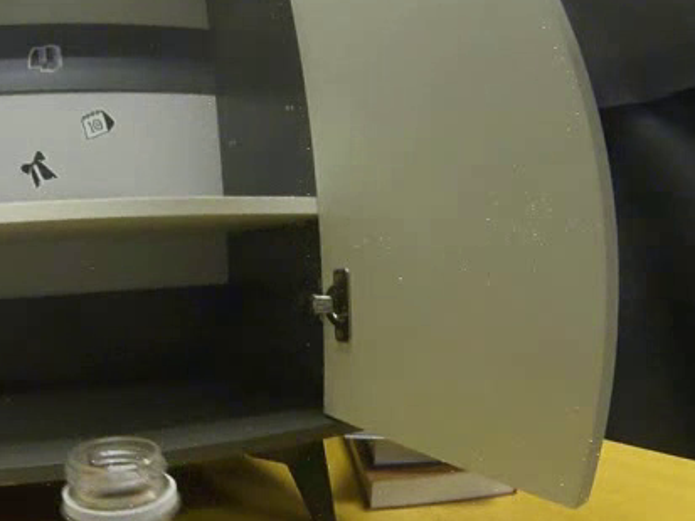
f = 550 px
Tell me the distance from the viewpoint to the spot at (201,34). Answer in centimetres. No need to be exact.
Around 68 centimetres.
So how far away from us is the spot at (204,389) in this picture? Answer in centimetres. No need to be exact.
Somewhere near 52 centimetres.
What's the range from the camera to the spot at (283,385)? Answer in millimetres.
Looks like 503 millimetres.
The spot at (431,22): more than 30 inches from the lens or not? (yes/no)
no
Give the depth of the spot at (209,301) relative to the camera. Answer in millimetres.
Approximately 634 millimetres.
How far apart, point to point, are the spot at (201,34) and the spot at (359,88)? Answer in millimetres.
About 411 millimetres apart.
